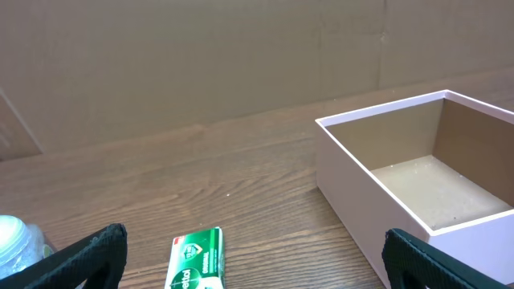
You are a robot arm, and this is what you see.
- Should the gripper move right or left so that it ends up closer to the green packet? Return JSON.
- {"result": "left"}
- If the gripper's fingertips can go 80 centimetres, is the container @ (414, 152) too far away to reach in a straight line? Return JSON.
- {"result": false}
- Advancing 6 centimetres: do the gripper fingertips stop short of the green packet? Return JSON.
- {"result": true}
